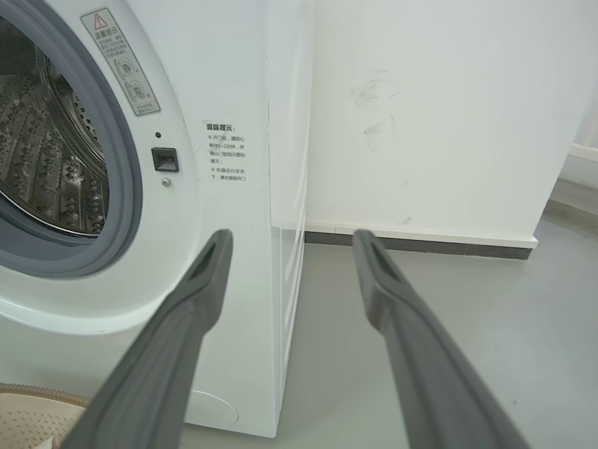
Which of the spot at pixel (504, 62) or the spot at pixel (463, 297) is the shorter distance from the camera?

spot at pixel (504, 62)

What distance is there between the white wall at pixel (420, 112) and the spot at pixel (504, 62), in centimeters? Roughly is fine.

21

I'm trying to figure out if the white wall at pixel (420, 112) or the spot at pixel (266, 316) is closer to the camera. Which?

spot at pixel (266, 316)

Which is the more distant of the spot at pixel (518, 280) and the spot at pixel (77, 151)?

spot at pixel (518, 280)

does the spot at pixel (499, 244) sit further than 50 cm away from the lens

yes

